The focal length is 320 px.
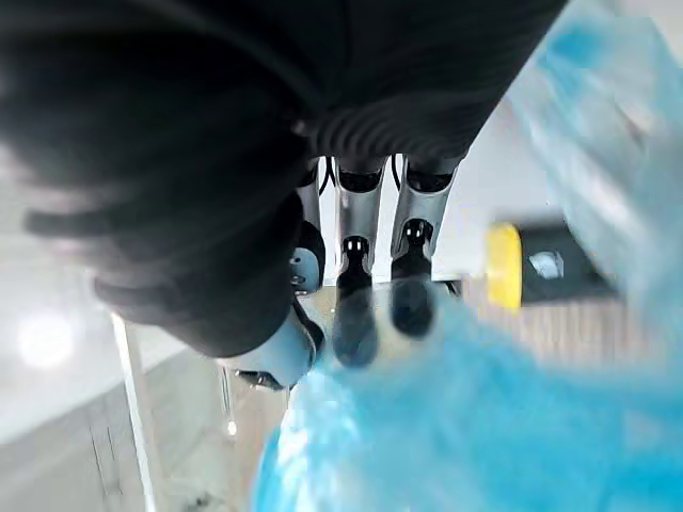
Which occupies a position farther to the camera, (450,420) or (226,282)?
(450,420)

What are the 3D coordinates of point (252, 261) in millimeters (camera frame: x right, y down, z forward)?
(-16, -1, 62)

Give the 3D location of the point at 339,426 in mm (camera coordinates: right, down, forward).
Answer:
(3, 58, 118)

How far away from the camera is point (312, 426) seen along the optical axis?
0.119 metres

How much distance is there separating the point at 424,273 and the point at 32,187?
0.126m

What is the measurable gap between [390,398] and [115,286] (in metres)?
0.101

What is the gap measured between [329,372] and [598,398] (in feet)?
0.417

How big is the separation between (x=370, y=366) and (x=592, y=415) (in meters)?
0.103

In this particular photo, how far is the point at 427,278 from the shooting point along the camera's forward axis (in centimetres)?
14.0

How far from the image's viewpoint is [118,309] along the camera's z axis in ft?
0.209

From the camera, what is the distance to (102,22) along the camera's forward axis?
0.034 metres

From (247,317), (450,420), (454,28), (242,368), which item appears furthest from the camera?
(450,420)

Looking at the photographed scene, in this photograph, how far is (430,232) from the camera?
0.139 meters

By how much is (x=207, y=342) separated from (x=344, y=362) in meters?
0.063

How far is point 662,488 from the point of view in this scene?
0.120 metres

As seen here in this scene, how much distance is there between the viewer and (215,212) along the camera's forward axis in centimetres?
5.1

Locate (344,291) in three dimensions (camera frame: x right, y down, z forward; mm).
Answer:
(5, 10, 145)

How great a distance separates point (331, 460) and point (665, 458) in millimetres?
142

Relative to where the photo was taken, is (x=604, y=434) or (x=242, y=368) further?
(x=604, y=434)

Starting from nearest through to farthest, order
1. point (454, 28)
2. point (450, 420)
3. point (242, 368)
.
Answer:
point (454, 28)
point (242, 368)
point (450, 420)

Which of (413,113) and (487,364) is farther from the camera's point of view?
(487,364)

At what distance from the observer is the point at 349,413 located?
12.1 centimetres

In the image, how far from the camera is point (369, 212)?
0.453 ft
